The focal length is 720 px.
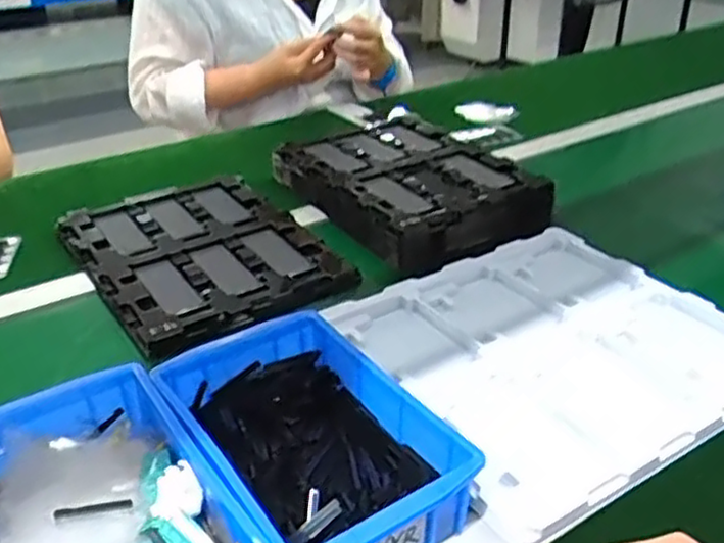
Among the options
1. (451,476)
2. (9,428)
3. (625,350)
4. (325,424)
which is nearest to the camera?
(451,476)

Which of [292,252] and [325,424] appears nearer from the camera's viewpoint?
[325,424]

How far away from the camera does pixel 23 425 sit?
465mm

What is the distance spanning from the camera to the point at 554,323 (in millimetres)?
650

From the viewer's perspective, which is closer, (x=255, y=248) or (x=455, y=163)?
(x=255, y=248)

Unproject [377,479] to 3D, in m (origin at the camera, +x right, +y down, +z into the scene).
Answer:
(0.010, 0.135, 0.467)

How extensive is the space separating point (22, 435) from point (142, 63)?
0.927 meters

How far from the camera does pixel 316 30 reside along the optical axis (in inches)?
51.82

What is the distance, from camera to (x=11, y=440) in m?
0.459

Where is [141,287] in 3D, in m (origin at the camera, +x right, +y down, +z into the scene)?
(-0.209, 0.015, 0.684)

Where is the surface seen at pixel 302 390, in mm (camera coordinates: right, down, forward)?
(-44, 88, 535)

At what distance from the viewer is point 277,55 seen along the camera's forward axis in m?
1.200

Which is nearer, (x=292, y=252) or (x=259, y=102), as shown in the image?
(x=292, y=252)

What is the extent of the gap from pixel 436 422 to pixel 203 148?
696 millimetres

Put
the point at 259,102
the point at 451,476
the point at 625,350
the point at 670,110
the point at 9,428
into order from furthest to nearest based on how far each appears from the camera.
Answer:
the point at 259,102 > the point at 670,110 > the point at 625,350 > the point at 9,428 > the point at 451,476

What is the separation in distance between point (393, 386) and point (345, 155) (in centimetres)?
49.3

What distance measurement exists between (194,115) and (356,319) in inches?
29.12

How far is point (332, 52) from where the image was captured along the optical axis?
1233mm

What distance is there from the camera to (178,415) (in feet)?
1.492

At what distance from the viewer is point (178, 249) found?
75.5 cm

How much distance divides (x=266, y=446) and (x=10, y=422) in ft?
0.535

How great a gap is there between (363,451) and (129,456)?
154 millimetres

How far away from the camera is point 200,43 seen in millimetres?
1246
